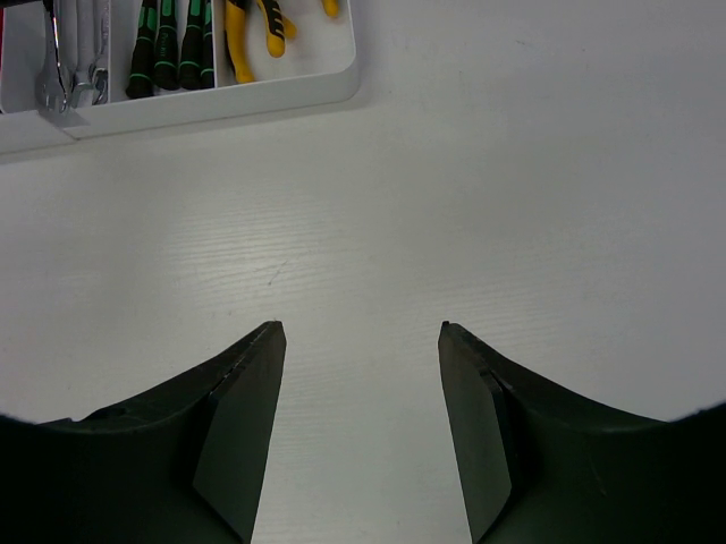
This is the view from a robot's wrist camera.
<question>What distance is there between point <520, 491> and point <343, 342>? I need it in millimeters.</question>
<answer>Around 241 millimeters.</answer>
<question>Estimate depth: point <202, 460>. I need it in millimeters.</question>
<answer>Around 78 millimeters.</answer>
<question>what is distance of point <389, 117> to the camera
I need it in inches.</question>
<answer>Around 13.3 inches.</answer>
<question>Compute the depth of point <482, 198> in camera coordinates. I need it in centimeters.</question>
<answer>Around 32.0 centimeters.</answer>
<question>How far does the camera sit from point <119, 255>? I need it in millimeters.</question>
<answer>Around 333 millimeters.</answer>
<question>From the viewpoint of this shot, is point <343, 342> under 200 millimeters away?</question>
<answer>No.</answer>
